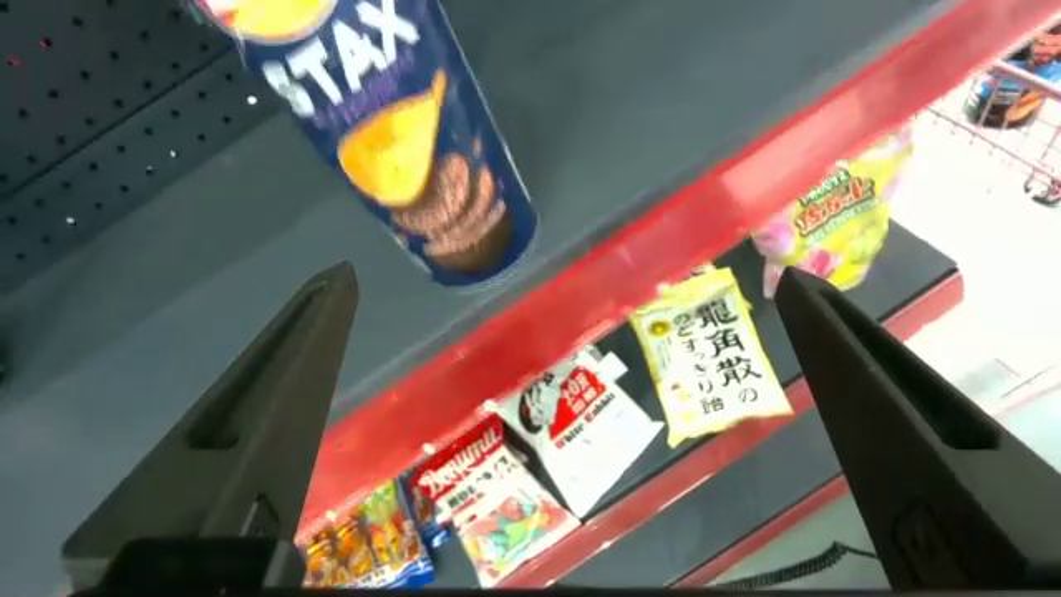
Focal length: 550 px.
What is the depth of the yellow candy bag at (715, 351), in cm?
60.8
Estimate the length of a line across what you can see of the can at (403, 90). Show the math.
Real size ≈ 6.4 cm
Opposite edges: (325, 158), (457, 45)
Apparent size = sqrt((457 - 325)^2 + (158 - 45)^2) = 174 px
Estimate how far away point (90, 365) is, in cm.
35.7
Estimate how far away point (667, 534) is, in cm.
93.1
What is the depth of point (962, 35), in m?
0.271
